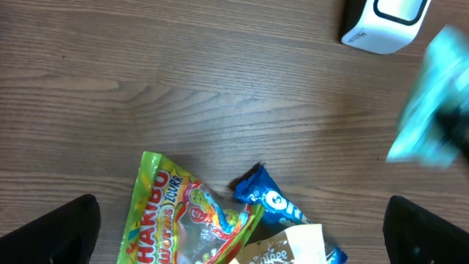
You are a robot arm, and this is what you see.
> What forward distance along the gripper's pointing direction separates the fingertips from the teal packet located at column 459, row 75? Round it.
0.17 m
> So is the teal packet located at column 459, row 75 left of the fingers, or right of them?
right
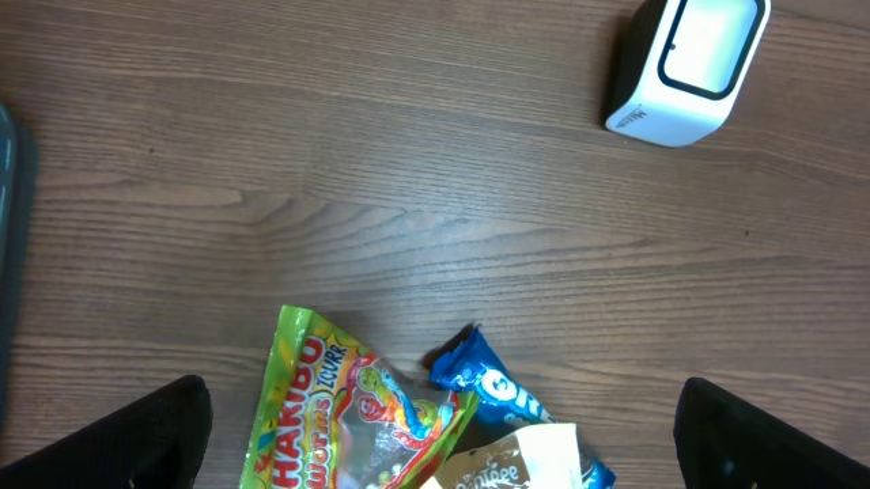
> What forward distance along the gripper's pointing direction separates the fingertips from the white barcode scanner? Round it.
0.32 m
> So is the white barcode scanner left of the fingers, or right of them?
right
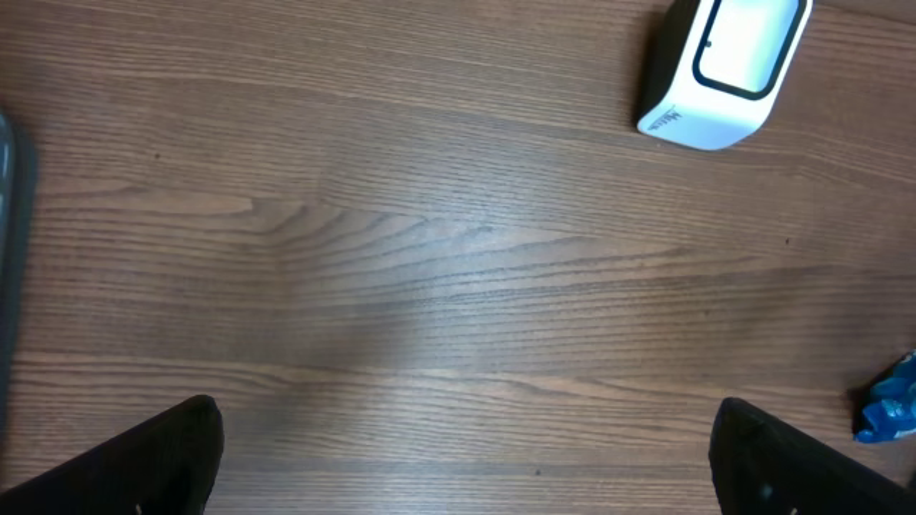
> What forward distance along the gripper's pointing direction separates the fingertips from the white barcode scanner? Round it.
0.31 m
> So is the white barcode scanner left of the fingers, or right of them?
right
